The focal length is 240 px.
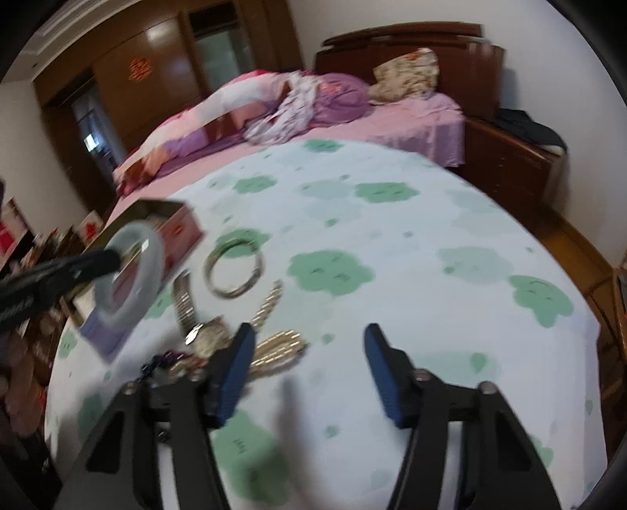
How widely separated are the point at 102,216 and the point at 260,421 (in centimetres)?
374.9

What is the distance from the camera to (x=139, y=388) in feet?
0.211

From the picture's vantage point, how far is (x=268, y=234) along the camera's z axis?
0.806 ft

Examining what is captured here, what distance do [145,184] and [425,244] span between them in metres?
1.343

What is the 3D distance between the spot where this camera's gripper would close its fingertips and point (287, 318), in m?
0.046

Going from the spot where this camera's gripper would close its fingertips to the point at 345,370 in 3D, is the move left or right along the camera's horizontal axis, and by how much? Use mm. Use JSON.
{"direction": "right", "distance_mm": 23}

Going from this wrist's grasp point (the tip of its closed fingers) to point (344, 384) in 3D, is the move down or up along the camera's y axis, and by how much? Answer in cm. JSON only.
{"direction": "down", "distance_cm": 3.3}

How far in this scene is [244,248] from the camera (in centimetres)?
24.0

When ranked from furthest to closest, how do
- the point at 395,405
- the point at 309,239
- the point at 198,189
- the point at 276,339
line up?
1. the point at 198,189
2. the point at 309,239
3. the point at 276,339
4. the point at 395,405

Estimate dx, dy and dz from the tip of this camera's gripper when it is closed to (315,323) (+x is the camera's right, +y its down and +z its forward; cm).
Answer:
(0.6, 0.2, 3.5)

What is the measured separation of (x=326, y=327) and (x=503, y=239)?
17.6 centimetres

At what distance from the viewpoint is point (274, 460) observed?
0.104 meters

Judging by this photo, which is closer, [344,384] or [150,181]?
[344,384]

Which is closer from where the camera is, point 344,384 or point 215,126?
point 344,384

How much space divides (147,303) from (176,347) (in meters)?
0.080

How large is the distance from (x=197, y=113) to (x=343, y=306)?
3.900 ft

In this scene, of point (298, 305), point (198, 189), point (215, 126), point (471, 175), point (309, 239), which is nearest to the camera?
point (298, 305)

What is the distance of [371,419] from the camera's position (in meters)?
0.112

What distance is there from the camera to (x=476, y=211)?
0.192m

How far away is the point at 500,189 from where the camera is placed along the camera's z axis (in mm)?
853

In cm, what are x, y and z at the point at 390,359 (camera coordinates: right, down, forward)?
(3.4, 3.6, 8.6)

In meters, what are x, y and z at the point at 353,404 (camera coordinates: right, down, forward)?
(0.028, 0.078, 0.121)

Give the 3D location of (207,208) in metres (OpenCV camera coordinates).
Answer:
(-0.140, -0.085, 0.316)

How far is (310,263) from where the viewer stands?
8.03 inches

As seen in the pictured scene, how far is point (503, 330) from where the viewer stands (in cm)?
11.5

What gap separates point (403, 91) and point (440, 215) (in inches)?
49.73

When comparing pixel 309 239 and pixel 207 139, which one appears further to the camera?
pixel 207 139
